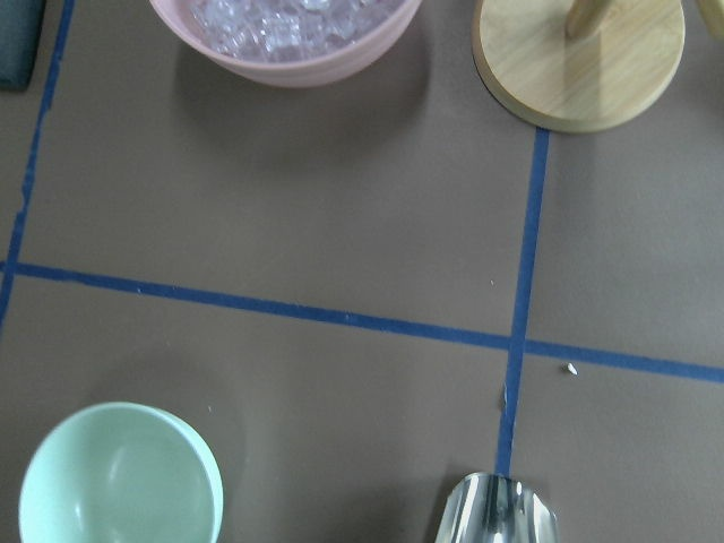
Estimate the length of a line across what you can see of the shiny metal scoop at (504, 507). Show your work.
True span ≈ 6.5 cm
Edge pixels: (446, 507), (545, 507)
Apparent span = 545 − 446 = 99 px
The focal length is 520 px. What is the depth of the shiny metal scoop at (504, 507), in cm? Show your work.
Distance = focal length × true span ÷ apparent span = 520 × 6.5 ÷ 99 = 34.1 cm
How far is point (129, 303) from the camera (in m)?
0.405
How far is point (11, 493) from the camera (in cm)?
40.1
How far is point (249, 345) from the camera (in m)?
0.389
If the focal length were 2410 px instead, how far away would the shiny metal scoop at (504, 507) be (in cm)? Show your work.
Distance = focal length × true span ÷ apparent span = 2410 × 6.5 ÷ 99 = 158.2 cm
